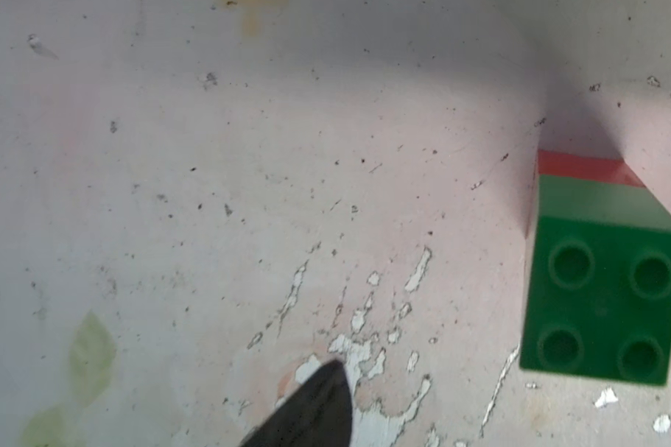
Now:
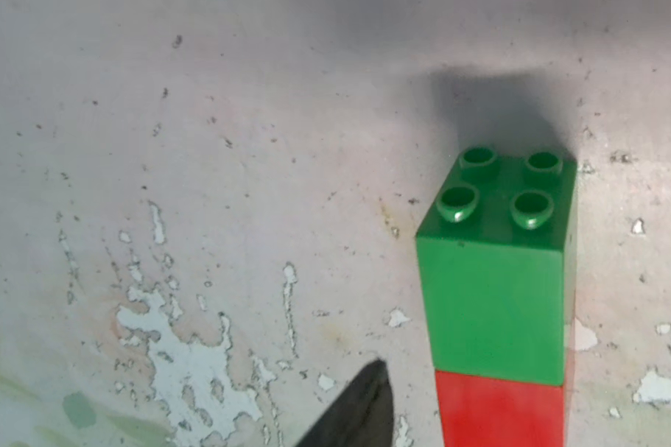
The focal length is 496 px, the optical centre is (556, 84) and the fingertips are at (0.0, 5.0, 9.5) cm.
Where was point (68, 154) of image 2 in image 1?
[373, 190]
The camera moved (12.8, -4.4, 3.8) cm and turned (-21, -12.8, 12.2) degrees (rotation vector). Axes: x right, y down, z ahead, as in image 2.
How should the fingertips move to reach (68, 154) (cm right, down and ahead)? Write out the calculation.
Match in image 1: (373, 190)
Lens distortion: small
Corrected for the turn = (373, 190) rotated by (21, 12.8, -12.2) degrees = (499, 28)
Disparity in x = 499 - 68 = 431 px
Pixels from centre = 499 - 556 = -57 px
Depth = (focal length * move right - pixels from centre * move ahead) / disparity = (496 * 12.8 - (-57) * 3.8) / 431 = (6348.8 - (-216.6)) / 431 = 6565.4 / 431 = 15.2 cm
Right of the camera ≈ -15.0 cm
Down from the camera ≈ 1.9 cm
From the fingertips = (right, down, depth) - fingertips = (-15.0, 1.9, 15.2) - (0.0, 5.0, 9.5) = (-15.0, -3.1, 5.7) cm
Would closing now pinch that exact spot? no
